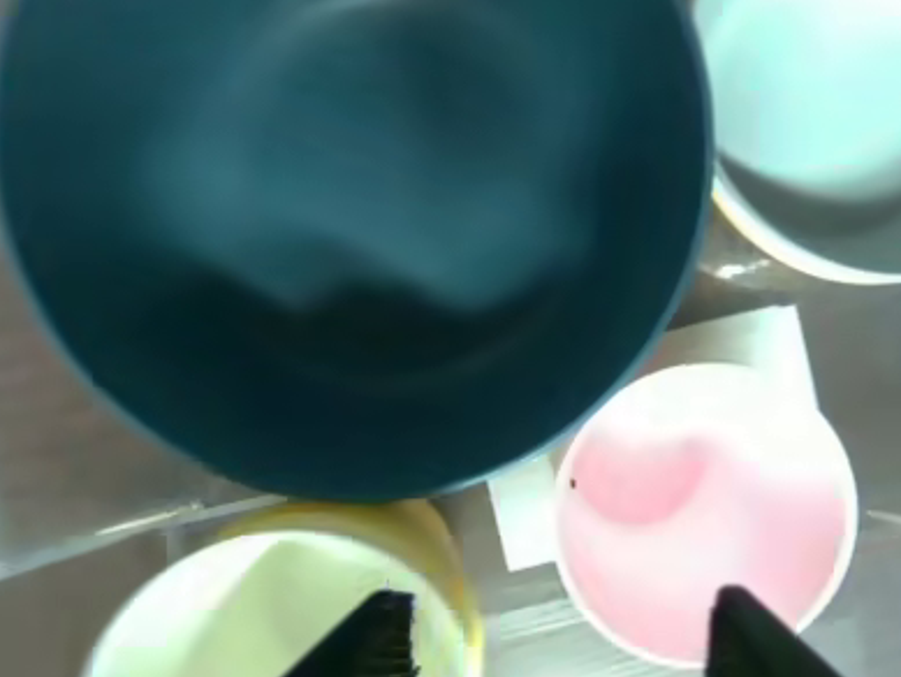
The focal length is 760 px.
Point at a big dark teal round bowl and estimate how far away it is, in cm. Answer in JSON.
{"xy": [355, 200], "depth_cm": 23.4}
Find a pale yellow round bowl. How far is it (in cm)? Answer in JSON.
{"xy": [239, 641], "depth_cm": 19.8}
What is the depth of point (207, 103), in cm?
20.3
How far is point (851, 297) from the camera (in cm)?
27.4
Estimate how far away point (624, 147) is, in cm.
20.1
